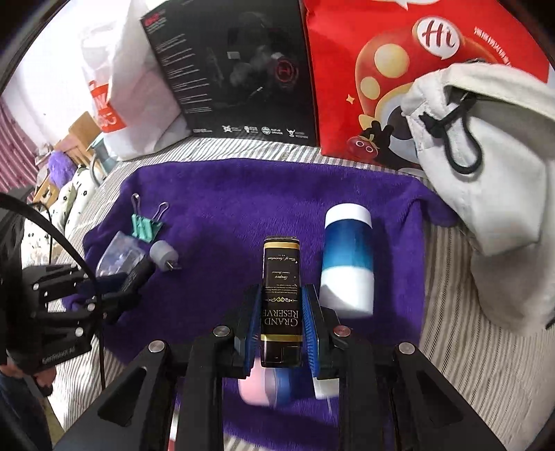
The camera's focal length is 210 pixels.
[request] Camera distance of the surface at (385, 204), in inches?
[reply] 6.3
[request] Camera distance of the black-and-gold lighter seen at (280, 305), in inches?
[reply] 4.4
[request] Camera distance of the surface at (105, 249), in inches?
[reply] 7.6
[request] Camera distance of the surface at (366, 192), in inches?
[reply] 6.4
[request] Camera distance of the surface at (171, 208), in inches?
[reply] 8.9
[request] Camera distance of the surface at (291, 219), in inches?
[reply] 7.4
